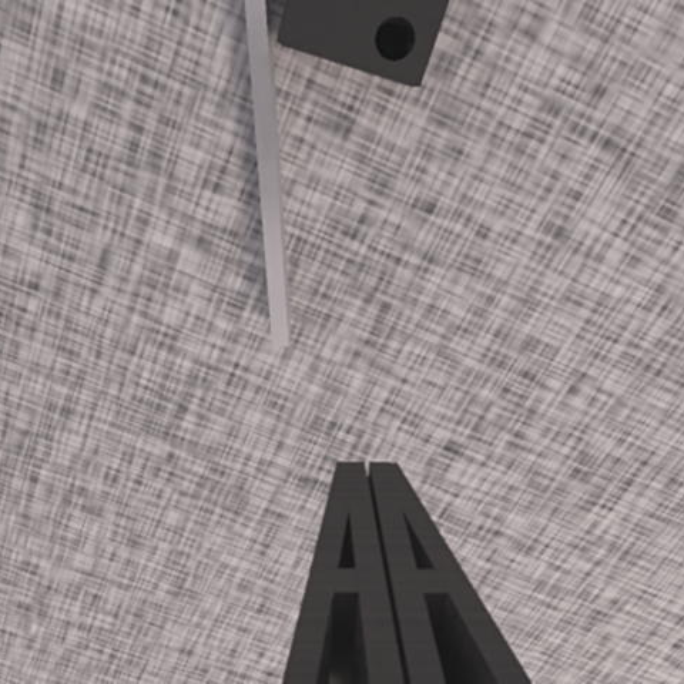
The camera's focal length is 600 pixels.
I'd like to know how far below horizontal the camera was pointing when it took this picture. approximately 67 degrees
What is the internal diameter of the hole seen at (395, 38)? approximately 0.016 m
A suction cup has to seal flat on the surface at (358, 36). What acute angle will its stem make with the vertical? approximately 0 degrees
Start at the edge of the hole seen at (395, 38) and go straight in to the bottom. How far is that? approximately 0.026 m
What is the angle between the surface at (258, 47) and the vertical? approximately 90 degrees
